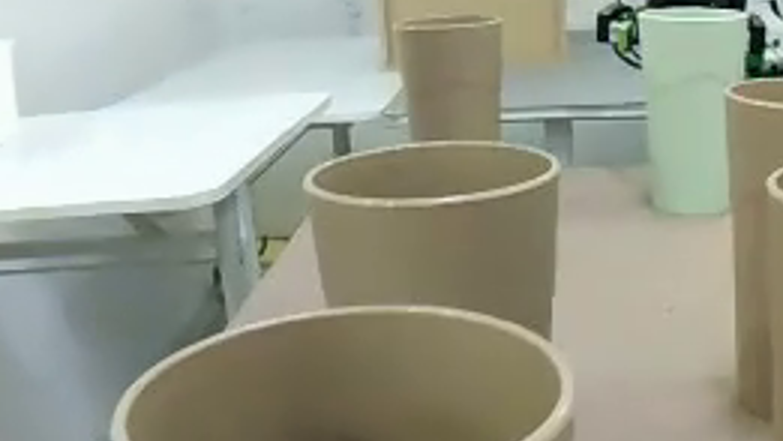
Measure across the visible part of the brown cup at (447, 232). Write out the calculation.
Actual size ≈ 8.2 cm
Edges: (309, 221), (555, 242)
Size in pixels = √((555 − 309)² + (242 − 221)²) = 247 px
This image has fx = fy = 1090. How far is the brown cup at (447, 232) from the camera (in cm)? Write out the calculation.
Distance from the camera = focal length × actual size ÷ size in pixels = 1090 × 8.2 ÷ 247 = 36.2 cm
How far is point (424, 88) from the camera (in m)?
0.85
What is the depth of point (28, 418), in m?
2.25
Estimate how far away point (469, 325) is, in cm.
23.4
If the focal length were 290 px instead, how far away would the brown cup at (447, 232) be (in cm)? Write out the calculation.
Distance from the camera = focal length × actual size ÷ size in pixels = 290 × 8.2 ÷ 247 = 9.6 cm
